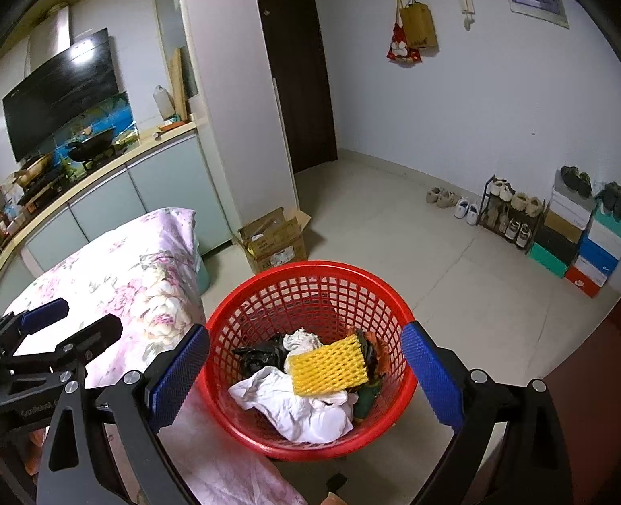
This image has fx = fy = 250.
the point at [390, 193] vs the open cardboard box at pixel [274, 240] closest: the open cardboard box at pixel [274, 240]
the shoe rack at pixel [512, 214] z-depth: 1.088 m
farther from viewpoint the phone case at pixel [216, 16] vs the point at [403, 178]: not in this picture
